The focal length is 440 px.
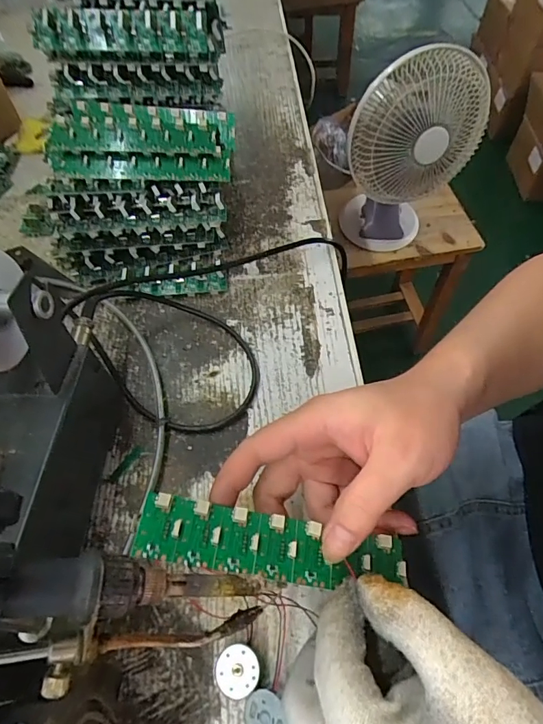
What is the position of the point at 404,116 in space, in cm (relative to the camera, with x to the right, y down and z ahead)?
(18.5, -34.1, 60.6)

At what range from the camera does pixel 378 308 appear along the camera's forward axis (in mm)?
1105

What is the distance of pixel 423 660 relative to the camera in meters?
0.172

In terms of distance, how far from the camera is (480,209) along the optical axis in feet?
4.499

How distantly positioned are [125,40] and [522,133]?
4.550 feet

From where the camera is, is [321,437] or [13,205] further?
[13,205]

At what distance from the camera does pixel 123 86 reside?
0.369 m

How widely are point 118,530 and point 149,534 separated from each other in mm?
80

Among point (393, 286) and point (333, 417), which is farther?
point (393, 286)

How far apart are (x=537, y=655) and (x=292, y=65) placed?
66.0cm

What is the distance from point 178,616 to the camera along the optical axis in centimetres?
25.2

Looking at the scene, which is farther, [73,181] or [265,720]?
[73,181]

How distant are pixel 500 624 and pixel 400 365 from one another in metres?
0.883

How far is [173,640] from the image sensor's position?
0.163 m

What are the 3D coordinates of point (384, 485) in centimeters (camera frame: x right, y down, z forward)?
(5.4, 5.9, 20.8)

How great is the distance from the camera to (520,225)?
134.9cm

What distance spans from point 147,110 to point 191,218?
101 millimetres

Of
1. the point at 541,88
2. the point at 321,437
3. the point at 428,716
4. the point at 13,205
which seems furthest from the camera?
the point at 541,88

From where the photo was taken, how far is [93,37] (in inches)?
13.70

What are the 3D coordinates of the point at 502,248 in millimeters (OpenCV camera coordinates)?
(723, -355, 1366)

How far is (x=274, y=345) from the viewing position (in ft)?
1.140

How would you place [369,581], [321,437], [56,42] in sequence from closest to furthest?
[369,581]
[321,437]
[56,42]

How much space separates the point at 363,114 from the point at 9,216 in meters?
0.470
